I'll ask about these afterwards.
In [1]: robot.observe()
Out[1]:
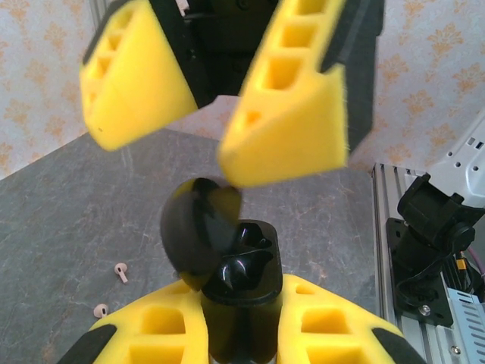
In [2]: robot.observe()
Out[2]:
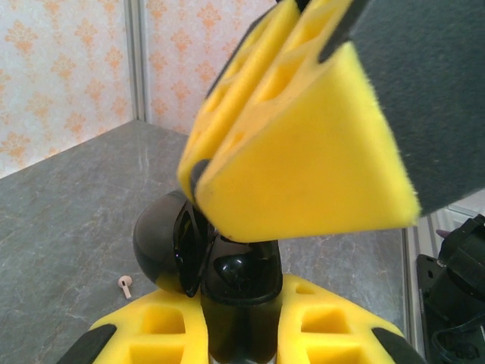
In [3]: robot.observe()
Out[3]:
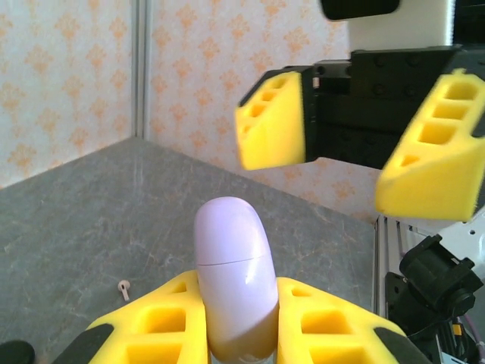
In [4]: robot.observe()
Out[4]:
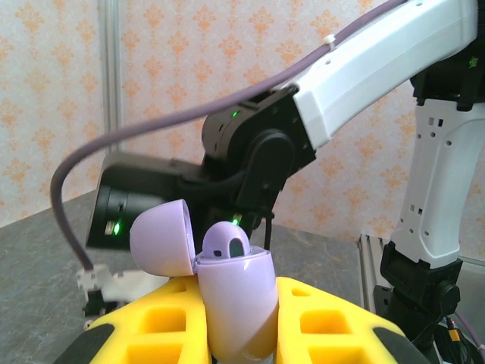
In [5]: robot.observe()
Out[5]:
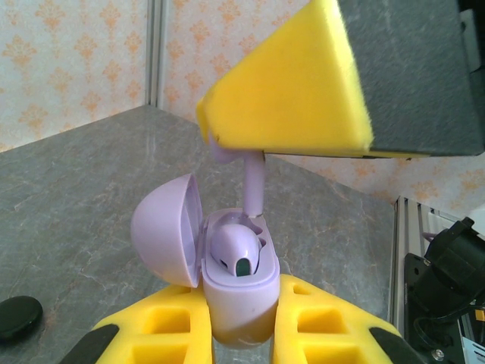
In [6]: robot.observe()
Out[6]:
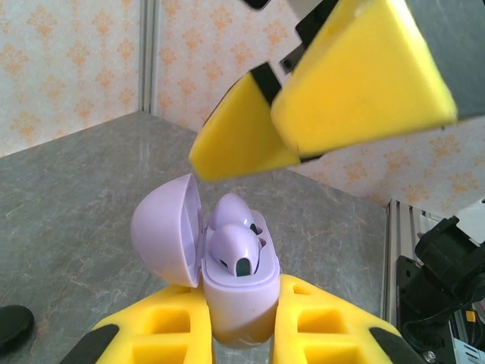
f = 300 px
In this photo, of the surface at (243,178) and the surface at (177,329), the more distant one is the surface at (243,178).
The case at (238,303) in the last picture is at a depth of 68 mm.
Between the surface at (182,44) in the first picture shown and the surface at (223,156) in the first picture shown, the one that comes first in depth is the surface at (223,156) in the first picture shown.
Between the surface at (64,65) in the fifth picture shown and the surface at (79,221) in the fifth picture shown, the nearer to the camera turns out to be the surface at (79,221) in the fifth picture shown.
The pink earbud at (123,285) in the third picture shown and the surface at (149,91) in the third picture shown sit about 607 mm from each other.
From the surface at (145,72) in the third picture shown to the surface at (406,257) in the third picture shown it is 765 mm.
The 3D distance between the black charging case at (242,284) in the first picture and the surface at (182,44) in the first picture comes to 118 mm.
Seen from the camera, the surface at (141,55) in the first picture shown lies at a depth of 125 mm.
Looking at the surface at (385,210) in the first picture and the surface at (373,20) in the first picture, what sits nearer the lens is the surface at (373,20) in the first picture.
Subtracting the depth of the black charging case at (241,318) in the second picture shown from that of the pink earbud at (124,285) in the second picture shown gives 315 mm.
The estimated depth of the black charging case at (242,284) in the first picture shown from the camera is 77 mm.
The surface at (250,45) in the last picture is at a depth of 705 mm.
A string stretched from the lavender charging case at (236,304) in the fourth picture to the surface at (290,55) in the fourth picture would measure 702 mm.
